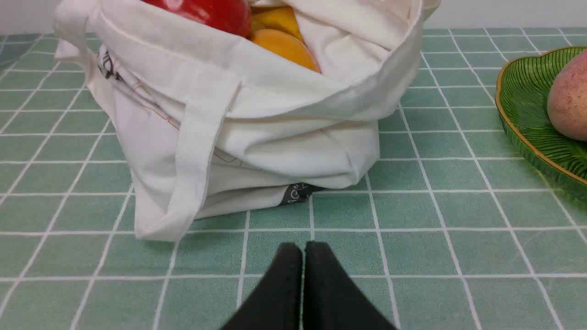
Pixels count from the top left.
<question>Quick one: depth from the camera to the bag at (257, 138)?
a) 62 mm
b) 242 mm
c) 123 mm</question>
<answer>b)</answer>
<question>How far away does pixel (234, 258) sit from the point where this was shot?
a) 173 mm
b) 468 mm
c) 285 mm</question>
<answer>c)</answer>
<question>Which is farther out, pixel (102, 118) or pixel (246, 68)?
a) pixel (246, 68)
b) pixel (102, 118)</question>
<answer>b)</answer>
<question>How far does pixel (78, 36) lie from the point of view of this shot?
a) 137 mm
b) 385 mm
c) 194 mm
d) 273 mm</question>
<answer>d)</answer>
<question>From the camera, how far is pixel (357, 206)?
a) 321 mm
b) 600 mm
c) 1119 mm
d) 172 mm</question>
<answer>a)</answer>
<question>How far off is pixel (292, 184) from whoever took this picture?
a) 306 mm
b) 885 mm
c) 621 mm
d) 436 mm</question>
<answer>a)</answer>
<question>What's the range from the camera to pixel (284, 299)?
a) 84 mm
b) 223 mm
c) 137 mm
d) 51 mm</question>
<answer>a)</answer>
